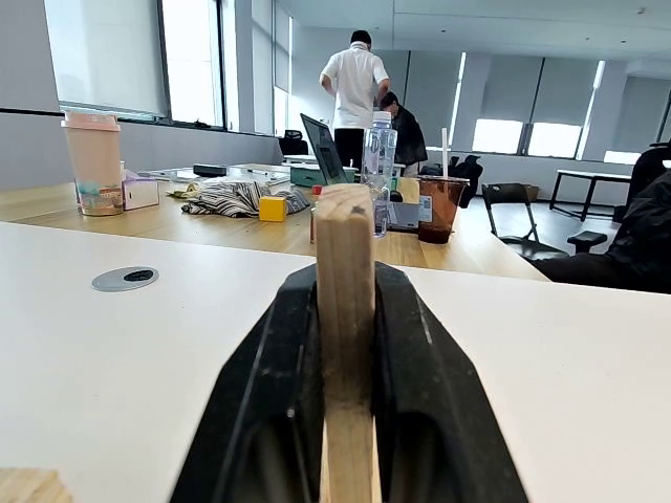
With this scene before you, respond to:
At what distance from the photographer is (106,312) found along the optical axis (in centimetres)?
23.6

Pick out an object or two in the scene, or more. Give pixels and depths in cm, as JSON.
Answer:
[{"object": "wooden bar", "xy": [346, 272], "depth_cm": 6.8}]

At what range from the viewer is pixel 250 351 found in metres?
0.062

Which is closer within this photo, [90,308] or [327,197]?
[327,197]

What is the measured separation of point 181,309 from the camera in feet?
0.813

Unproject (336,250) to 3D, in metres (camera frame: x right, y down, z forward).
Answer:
(-0.001, -0.002, 0.067)

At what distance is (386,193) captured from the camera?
604mm

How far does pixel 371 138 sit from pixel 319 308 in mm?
565

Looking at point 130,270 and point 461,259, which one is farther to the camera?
point 461,259

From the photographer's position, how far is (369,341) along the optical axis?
2.87 inches

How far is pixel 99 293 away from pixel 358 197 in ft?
0.914

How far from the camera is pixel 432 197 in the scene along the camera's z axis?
1.876ft

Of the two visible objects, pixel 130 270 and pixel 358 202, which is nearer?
pixel 358 202

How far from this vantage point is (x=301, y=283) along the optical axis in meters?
0.078

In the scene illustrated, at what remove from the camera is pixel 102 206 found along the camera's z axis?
55.1cm

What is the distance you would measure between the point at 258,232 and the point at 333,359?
481 mm

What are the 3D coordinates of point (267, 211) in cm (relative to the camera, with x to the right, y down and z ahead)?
(-14.1, -9.8, 61.2)

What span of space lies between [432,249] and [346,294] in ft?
1.553
